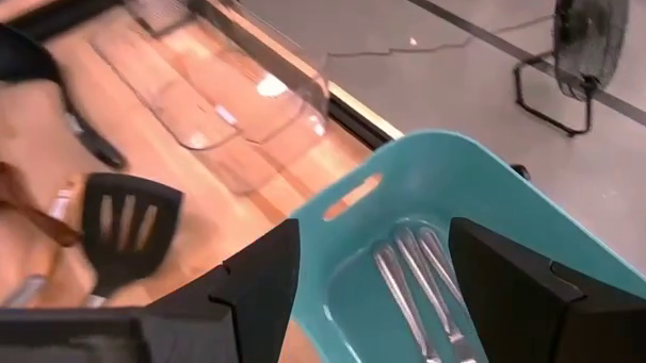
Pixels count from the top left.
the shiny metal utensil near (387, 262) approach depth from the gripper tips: 19 cm.
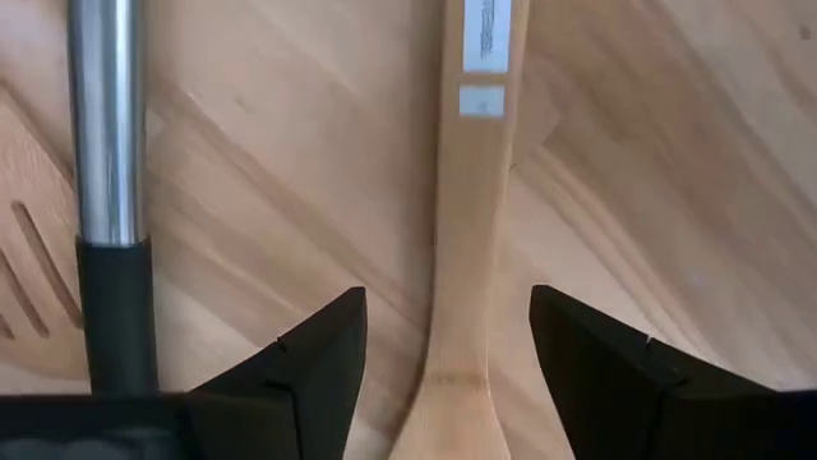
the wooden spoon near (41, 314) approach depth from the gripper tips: 2 cm.
